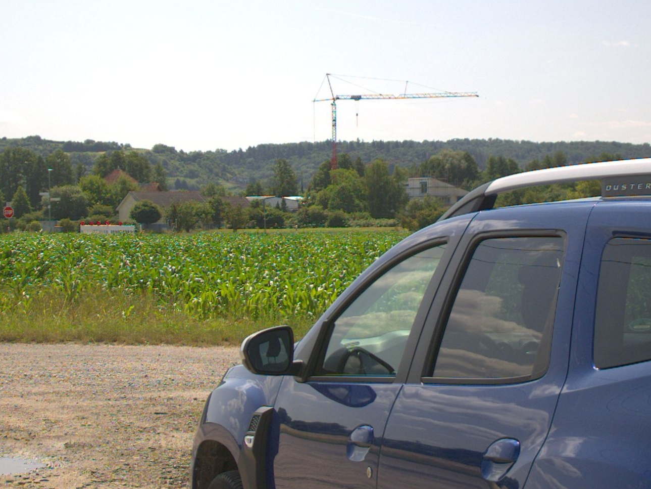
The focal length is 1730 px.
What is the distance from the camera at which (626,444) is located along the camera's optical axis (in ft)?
12.3

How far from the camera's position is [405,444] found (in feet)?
15.5

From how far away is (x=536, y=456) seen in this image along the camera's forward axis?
13.1ft

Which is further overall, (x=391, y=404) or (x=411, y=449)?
(x=391, y=404)

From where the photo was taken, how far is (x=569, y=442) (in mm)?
3880

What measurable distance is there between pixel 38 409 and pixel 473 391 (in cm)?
958

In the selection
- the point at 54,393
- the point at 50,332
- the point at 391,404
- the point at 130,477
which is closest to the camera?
the point at 391,404

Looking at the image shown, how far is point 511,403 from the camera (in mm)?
4346

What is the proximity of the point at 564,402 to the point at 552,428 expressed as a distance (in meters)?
0.08

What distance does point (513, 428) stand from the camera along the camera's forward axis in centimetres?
418

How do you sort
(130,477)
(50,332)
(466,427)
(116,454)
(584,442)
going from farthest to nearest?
1. (50,332)
2. (116,454)
3. (130,477)
4. (466,427)
5. (584,442)

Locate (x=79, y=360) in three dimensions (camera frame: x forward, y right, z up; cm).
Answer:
(1836, -262, -122)

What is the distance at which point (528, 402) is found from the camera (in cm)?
423

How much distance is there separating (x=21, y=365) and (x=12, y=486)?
25.7 feet

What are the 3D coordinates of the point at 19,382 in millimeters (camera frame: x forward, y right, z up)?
(16274, -2890, -1296)

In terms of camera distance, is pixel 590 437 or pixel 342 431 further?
pixel 342 431

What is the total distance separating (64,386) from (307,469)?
10.7 m

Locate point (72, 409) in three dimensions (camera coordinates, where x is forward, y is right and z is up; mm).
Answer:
(13944, -2045, -1326)

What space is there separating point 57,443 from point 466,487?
26.5 ft

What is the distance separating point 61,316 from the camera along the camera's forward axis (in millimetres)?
23001

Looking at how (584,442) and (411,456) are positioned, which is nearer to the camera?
(584,442)

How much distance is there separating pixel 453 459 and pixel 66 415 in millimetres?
9467

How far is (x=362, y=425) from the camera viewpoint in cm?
502
